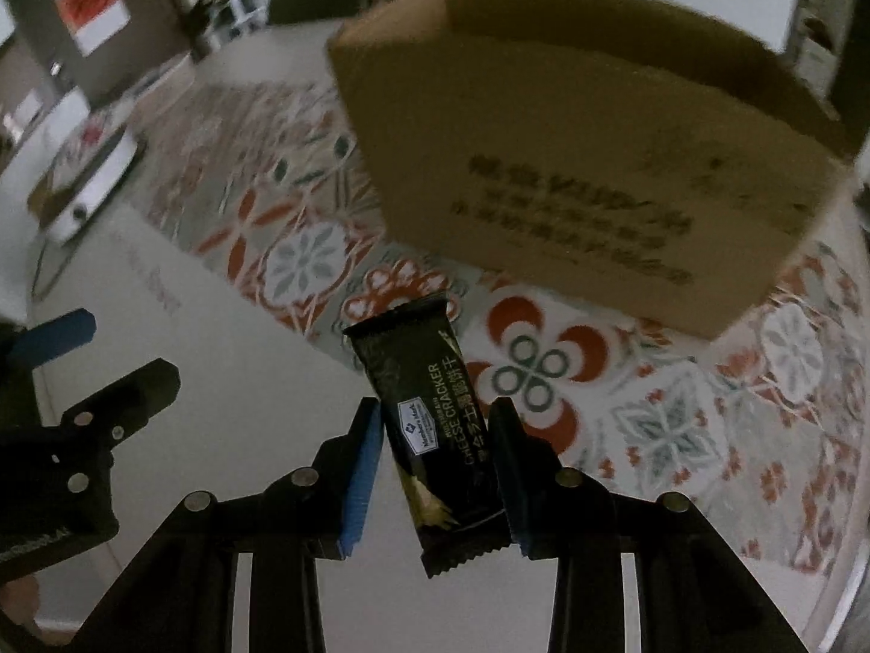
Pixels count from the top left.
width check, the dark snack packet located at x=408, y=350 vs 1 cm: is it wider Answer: Yes
